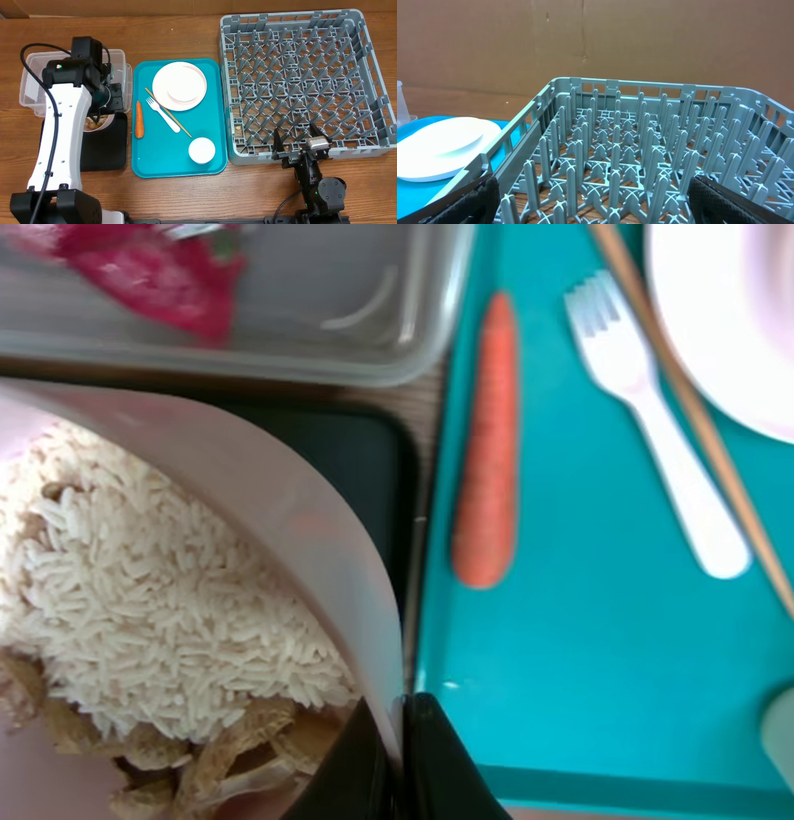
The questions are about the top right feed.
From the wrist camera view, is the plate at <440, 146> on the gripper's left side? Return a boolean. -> True
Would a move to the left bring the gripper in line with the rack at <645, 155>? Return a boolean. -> False
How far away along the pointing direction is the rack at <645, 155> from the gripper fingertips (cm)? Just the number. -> 22
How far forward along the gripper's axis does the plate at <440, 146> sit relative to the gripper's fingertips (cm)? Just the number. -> 20
